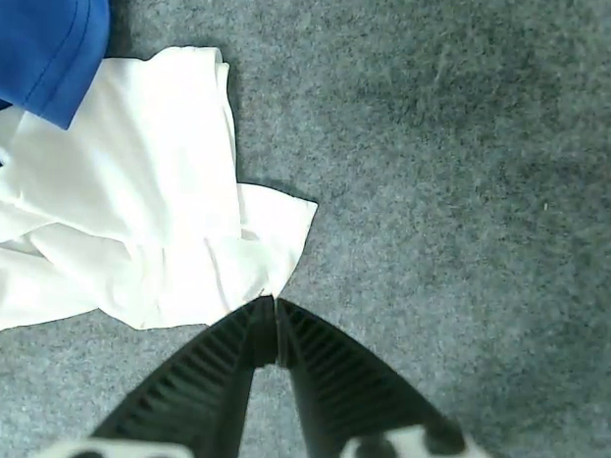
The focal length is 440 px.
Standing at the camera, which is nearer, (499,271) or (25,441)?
(499,271)

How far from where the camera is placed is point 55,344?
25.3 centimetres

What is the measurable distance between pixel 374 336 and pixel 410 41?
0.483 ft

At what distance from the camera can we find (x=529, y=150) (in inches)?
8.35

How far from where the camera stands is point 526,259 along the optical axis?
22.3 centimetres

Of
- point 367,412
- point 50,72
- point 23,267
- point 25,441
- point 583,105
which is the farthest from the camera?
point 25,441

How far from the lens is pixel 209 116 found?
20.5cm

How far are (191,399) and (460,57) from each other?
0.618ft

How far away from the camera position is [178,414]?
0.278 feet

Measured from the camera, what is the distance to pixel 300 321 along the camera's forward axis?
12.3cm

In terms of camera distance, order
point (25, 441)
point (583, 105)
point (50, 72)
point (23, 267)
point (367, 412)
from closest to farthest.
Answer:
point (367, 412) < point (50, 72) < point (583, 105) < point (23, 267) < point (25, 441)

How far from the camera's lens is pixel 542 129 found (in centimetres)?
21.0

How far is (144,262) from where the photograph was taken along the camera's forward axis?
21.1cm

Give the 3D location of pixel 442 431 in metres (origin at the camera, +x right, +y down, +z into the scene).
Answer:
(0.024, 0.036, 0.079)

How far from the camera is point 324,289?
23.3cm

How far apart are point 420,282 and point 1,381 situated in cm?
25.0

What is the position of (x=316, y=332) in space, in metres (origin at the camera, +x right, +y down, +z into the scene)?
(0.003, 0.027, 0.117)

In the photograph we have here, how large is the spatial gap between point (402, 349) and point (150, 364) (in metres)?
0.141

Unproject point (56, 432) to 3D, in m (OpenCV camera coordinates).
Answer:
(-0.150, 0.123, 0.265)

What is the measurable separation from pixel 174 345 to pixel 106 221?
0.287ft

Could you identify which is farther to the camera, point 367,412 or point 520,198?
point 520,198

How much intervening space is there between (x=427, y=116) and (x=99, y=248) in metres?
0.163
